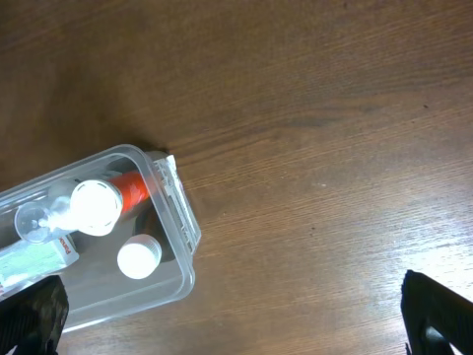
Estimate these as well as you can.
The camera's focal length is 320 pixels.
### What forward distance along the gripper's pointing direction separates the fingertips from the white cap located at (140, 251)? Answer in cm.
12.3

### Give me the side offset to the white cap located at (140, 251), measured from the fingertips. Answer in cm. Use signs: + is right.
-6.2

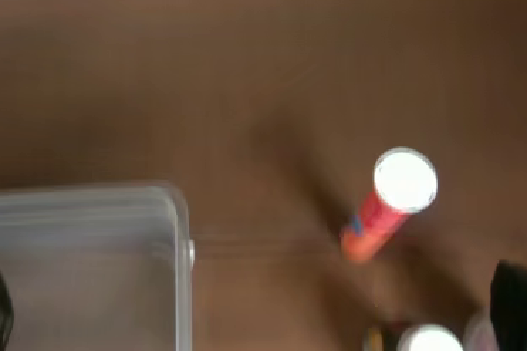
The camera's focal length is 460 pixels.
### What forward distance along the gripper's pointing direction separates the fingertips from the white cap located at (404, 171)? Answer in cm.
15.4

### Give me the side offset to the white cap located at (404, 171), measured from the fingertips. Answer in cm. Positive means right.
9.6

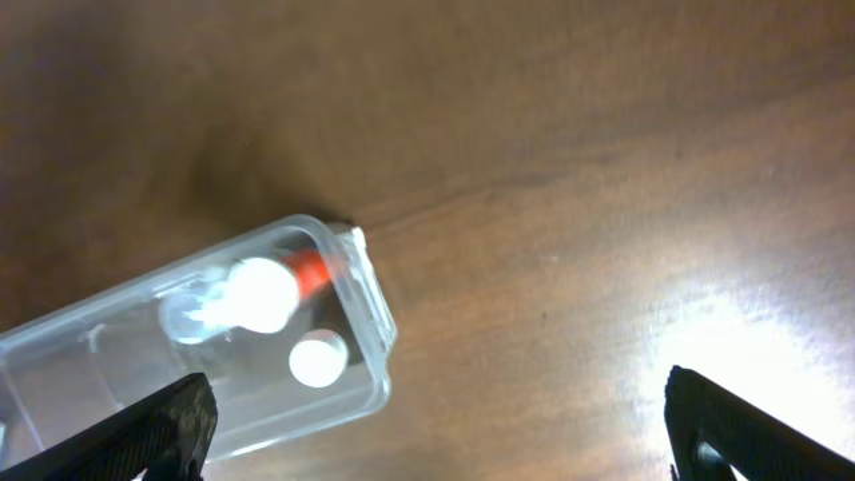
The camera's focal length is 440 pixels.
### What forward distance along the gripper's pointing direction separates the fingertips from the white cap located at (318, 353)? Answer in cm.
13.1

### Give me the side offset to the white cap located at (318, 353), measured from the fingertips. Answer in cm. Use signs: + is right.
-6.3

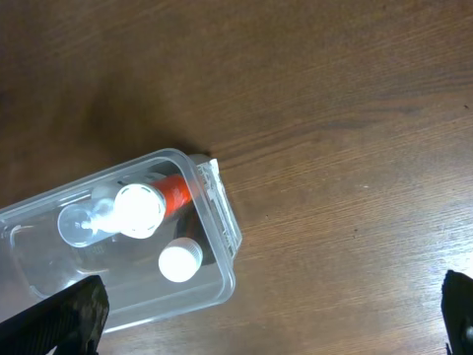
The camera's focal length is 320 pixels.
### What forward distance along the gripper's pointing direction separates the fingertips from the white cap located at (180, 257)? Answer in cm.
12.2

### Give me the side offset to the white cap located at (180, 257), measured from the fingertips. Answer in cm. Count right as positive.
-6.2

